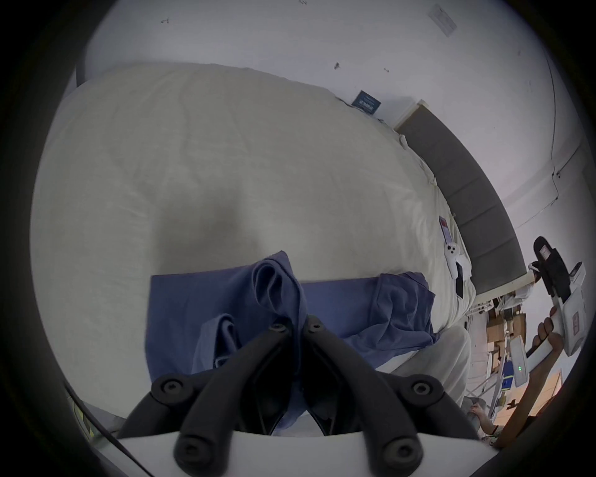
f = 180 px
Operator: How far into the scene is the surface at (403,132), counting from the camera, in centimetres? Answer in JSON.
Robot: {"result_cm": 88.5}
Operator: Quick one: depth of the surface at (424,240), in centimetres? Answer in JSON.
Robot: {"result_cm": 44.6}
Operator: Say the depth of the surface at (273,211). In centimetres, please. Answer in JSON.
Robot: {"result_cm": 26.4}
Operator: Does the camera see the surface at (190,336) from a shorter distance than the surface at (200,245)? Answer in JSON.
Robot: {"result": true}
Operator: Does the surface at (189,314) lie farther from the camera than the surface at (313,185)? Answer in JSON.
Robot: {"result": false}
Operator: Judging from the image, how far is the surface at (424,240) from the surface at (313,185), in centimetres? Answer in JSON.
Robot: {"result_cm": 38.8}
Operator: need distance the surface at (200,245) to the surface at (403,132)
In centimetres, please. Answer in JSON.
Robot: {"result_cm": 127.7}
